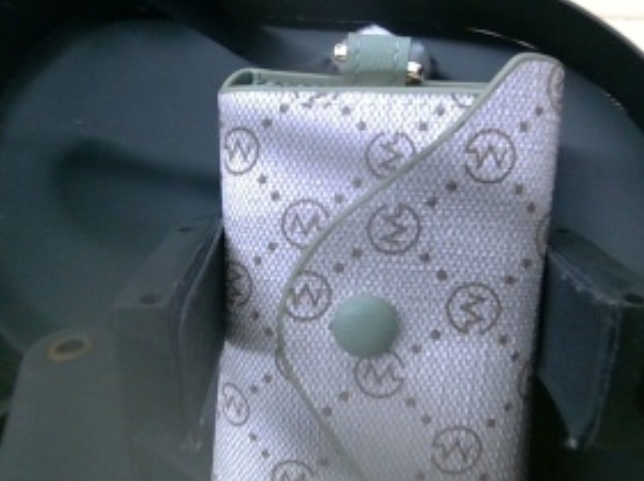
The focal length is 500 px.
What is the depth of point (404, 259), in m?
0.079
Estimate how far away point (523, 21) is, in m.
0.112
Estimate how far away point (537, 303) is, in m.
0.083
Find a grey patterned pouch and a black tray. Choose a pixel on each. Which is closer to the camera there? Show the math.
Grey patterned pouch: at (388, 278), depth: about 8.0 cm
Black tray: at (638, 117), depth: about 10.6 cm
Depths: 8.0 < 10.6
Answer: grey patterned pouch
